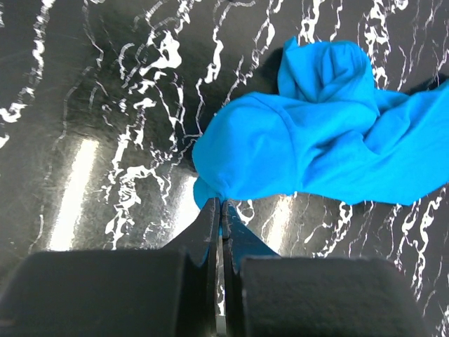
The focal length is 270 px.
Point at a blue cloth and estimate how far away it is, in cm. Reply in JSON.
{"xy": [316, 140], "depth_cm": 28.7}
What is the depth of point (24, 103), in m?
0.271
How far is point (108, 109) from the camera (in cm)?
29.4
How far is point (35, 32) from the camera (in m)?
0.269
